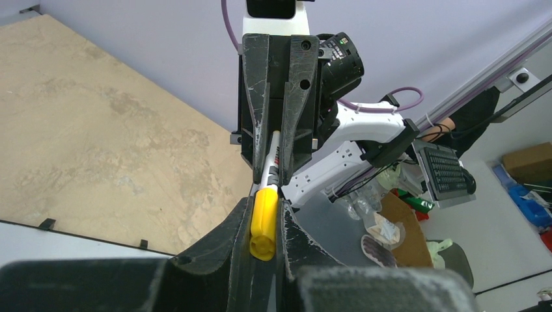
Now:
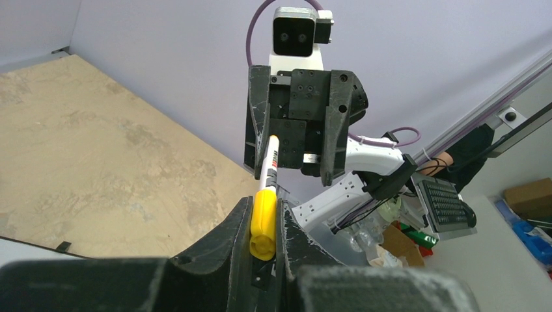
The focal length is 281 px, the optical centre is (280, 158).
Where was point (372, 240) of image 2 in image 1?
[370, 208]
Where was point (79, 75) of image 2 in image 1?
[53, 38]
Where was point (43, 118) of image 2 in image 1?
[15, 87]
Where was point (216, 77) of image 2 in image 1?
[204, 38]
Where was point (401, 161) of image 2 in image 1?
[402, 127]
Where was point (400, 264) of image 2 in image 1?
[397, 232]
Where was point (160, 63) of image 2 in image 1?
[142, 23]
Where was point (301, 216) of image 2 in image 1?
[297, 186]
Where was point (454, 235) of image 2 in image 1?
[454, 202]
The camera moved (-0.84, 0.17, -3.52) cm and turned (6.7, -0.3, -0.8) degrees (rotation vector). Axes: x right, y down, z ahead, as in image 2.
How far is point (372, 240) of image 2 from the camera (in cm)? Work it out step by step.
In image 1: (370, 208)
Lens distortion: small
Corrected for the turn = (370, 208) rotated by (-6.7, 0.3, 0.8) degrees = (373, 244)
Parallax in y = 244 − 240 = 4 px, too small to triangulate
Depth by eye ≈ 101.5 cm
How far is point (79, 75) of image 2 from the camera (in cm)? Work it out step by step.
In image 1: (53, 38)
Lens distortion: small
Corrected for the turn = (53, 38) rotated by (-6.7, 0.3, 0.8) degrees = (66, 73)
Parallax in x = 66 − 79 = -13 px
Pixels from centre = 66 − 280 = -214 px
Depth = (focal length × move right − pixels from centre × move ahead) ÷ parallax = (281 × (-0.84) − (-214) × (-3.52)) ÷ (-13) = (-236.04 − 753.28) ÷ (-13) = -989.32 ÷ (-13) = 76.1 cm
